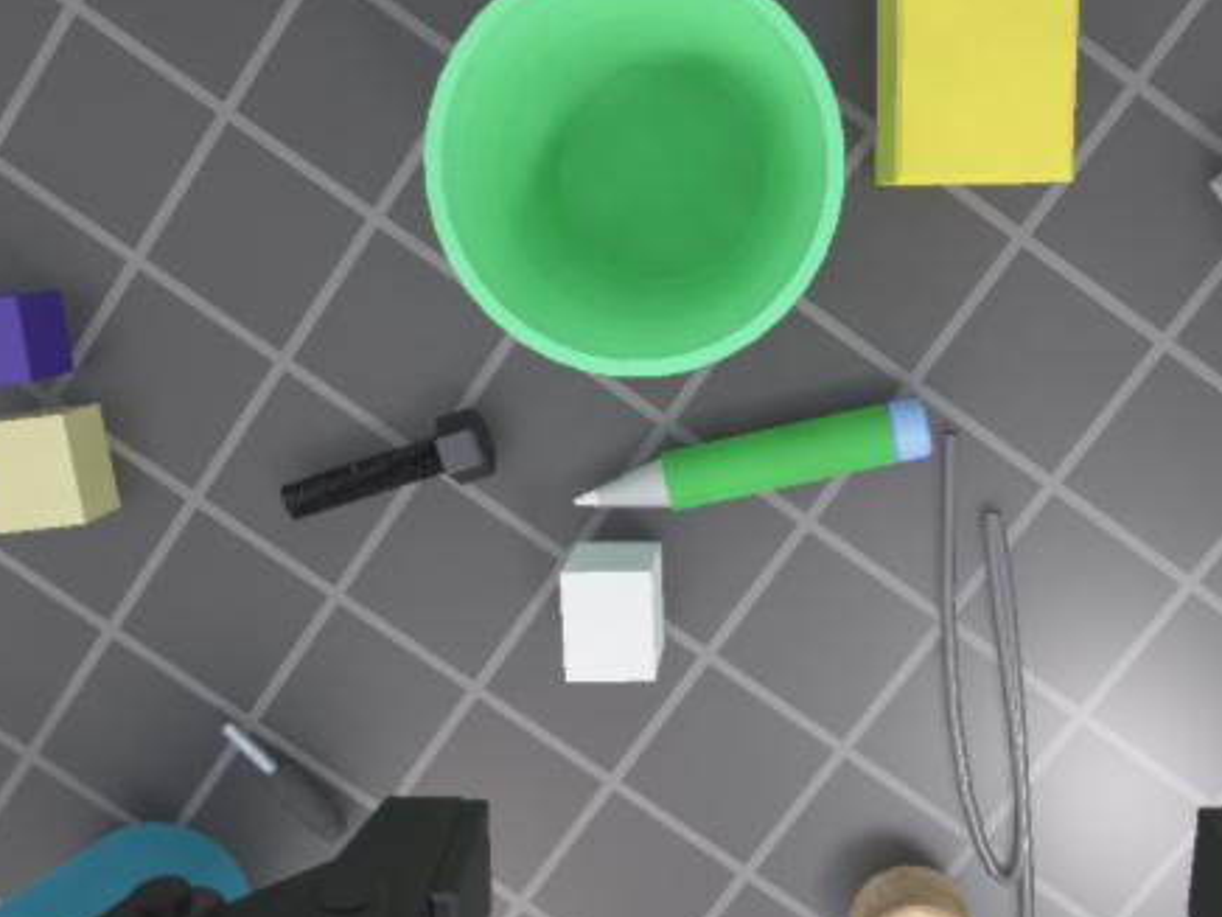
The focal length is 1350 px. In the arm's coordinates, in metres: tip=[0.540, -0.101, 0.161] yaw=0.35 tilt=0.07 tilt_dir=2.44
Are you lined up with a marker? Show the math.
Marker: at (774, 458)
Spot straight below the gripper: (797, 460)
Error right in the image ≈ -0.005 m
Error up in the image ≈ 0.001 m
Image right, in the arm's axes = (cos(yaw), sin(yaw)) = (cos(0.35), sin(0.35)) = (0.939, 0.343)
Image up, in the arm's axes = (-sin(yaw), cos(yaw)) = (-0.343, 0.939)
Move = error right · image right + error up · image up = -0.005 · (0.939, 0.343) + 0.001 · (-0.343, 0.939) = (-0.005, -0.001) m
New position = tip + move = (0.540, -0.101) + (-0.005, -0.001) = (0.535, -0.102) m
Distance to move = √((-0.005)² + (-0.001)²) = 0.005 m
Lined up (within 0.02 m)? 0.005 < 0.02, so yes
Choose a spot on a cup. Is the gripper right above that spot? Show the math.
Cup: at (634, 161)
Spot straight below the gripper: (797, 460)
Error right in the image ≈ -0.040 m
Error up in the image ≈ 0.071 m
Image right, in the arm's axes = (cos(yaw), sin(yaw)) = (cos(0.35), sin(0.35)) = (0.939, 0.343)
Image up, in the arm's axes = (-sin(yaw), cos(yaw)) = (-0.343, 0.939)
Move = error right · image right + error up · image up = -0.040 · (0.939, 0.343) + 0.071 · (-0.343, 0.939) = (-0.062, 0.053) m
New position = tip + move = (0.540, -0.101) + (-0.062, 0.053) = (0.478, -0.048) m
Distance to move = √((-0.062)² + 0.053²) = 0.082 m
Lined up (within 0.02 m)? 0.082 ≥ 0.02, so no
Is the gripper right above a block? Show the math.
Block: at (612, 612)
Spot straight below the gripper: (797, 460)
Error right in the image ≈ -0.044 m
Error up in the image ≈ -0.035 m
Image right, in the arm's axes = (cos(yaw), sin(yaw)) = (cos(0.35), sin(0.35)) = (0.939, 0.343)
Image up, in the arm's axes = (-sin(yaw), cos(yaw)) = (-0.343, 0.939)
Move = error right · image right + error up · image up = -0.044 · (0.939, 0.343) + (-0.035) · (-0.343, 0.939) = (-0.029, -0.048) m
New position = tip + move = (0.540, -0.101) + (-0.029, -0.048) = (0.511, -0.149) m
Distance to move = √((-0.029)² + (-0.048)²) = 0.056 m
Lined up (within 0.02 m)? 0.056 ≥ 0.02, so no
